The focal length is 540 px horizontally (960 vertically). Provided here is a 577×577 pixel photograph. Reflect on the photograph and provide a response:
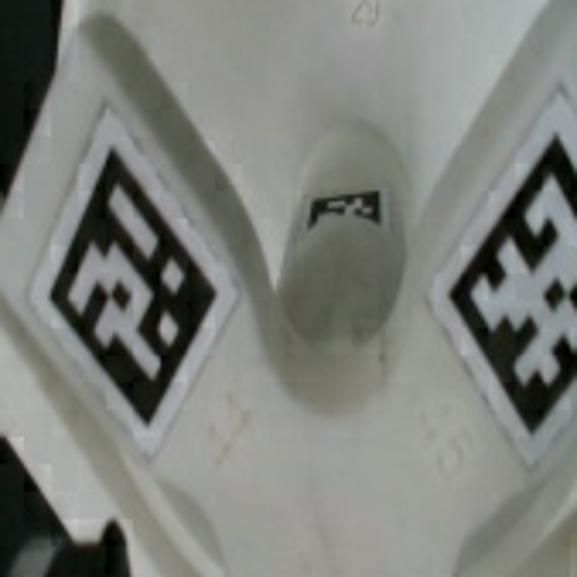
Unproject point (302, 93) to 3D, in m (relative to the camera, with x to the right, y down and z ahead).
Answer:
(0.005, -0.038, 0.188)

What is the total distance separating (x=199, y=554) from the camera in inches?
8.69

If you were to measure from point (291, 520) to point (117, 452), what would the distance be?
141mm

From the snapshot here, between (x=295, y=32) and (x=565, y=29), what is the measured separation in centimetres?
11.9

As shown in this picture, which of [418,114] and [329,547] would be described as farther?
[418,114]

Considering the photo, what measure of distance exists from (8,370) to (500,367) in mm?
178

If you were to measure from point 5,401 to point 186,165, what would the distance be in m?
0.15

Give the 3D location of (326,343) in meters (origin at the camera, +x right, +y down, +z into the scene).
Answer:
(0.007, 0.006, 0.099)

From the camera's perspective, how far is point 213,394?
91 millimetres

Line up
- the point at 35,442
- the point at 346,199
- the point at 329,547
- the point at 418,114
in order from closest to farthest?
the point at 329,547, the point at 346,199, the point at 418,114, the point at 35,442

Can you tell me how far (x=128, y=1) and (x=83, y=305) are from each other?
0.11 meters

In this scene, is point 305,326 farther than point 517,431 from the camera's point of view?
Yes

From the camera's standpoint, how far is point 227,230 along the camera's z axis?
87 millimetres

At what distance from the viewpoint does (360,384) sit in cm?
9.0

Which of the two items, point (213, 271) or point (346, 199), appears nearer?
point (213, 271)

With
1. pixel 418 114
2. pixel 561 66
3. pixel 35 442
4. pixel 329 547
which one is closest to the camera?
pixel 561 66

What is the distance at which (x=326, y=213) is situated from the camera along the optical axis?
14.8 centimetres

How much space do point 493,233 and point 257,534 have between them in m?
0.05

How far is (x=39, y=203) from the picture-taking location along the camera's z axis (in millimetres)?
88

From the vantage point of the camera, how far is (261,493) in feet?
0.31

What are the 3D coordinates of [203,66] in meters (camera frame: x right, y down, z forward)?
(-0.029, -0.043, 0.191)

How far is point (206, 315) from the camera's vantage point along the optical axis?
0.09 m

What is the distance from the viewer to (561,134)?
0.247 ft
